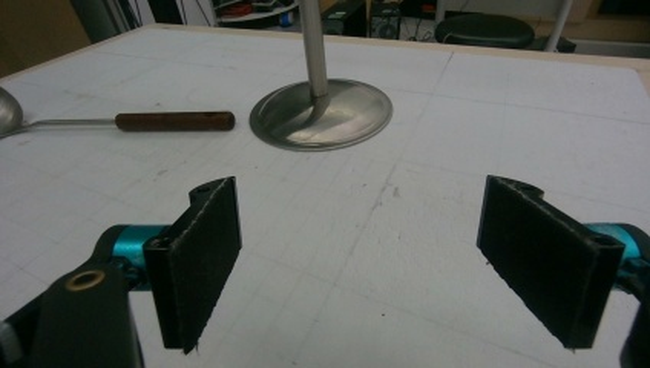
the surface at 42,273 observed depth (mm)	214
lens-to-surface at 138,66 distance (mm)	496
more distant: the surface at 558,241 or the surface at 394,272	surface at 394,272
camera range to the surface at 112,184 (mm)	280
distance from camera to the surface at 293,308 (mm)	183
dist the surface at 293,308 to the surface at 112,184 (mm)	201
